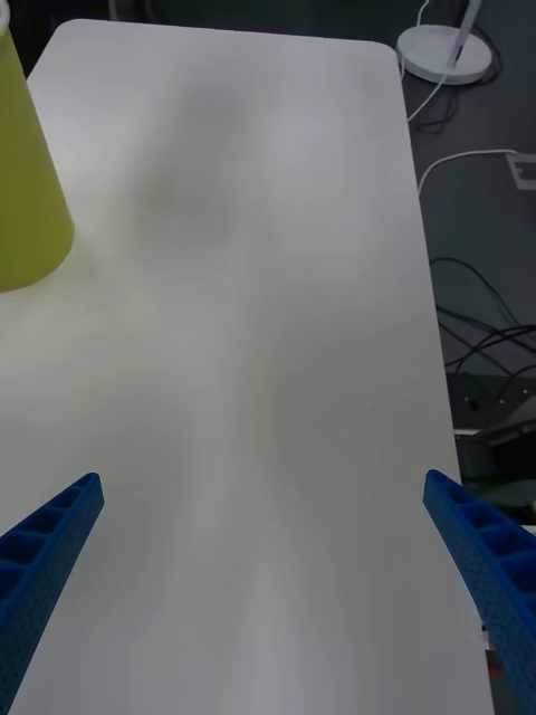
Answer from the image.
From the viewpoint of this photo, pixel [144, 258] is 53 centimeters away.
Pixel [289, 628] is at a depth of 35 centimeters.
distance from pixel [289, 628] to pixel [106, 160] is roughly 61 centimeters
Of pixel [106, 160] and pixel [67, 435], the camera is farther from pixel [106, 160].
The camera is separated from pixel [144, 398] by 44 centimeters.
From the viewpoint of this photo, pixel [437, 134] is 198 centimeters away.
